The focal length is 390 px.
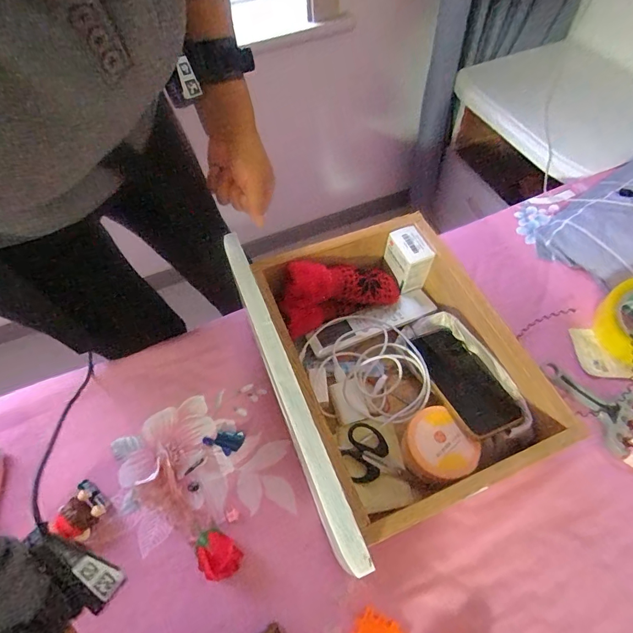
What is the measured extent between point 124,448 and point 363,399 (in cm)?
31.1

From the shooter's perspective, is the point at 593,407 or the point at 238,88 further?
the point at 593,407

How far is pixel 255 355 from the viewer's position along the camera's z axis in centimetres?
55.3

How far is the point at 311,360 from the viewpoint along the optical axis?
1.697 feet

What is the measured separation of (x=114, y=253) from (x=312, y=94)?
653mm

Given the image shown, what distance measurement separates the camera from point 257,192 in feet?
1.462

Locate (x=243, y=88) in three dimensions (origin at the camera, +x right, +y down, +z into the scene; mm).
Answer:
(-77, -240, 414)

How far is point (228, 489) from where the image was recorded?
18.63 inches

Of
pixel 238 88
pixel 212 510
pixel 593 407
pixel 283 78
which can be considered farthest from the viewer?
pixel 283 78

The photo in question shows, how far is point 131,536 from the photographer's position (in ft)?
1.481

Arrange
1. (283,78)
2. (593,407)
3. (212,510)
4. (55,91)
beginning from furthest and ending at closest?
(283,78)
(593,407)
(212,510)
(55,91)

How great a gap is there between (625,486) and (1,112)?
671mm

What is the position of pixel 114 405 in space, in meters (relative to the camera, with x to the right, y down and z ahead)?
(-0.272, 0.120, 0.529)

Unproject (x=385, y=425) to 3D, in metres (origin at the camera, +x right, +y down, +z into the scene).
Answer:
(0.085, 0.134, 0.485)

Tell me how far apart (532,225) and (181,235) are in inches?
23.11

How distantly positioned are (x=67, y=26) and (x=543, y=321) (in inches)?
24.15

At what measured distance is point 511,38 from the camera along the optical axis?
854 millimetres

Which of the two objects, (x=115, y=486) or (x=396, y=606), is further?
(x=115, y=486)

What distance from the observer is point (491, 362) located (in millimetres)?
477

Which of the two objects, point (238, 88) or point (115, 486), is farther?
point (115, 486)

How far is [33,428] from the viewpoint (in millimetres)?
511

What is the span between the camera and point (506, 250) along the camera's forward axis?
0.651m

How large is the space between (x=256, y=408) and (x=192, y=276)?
294mm
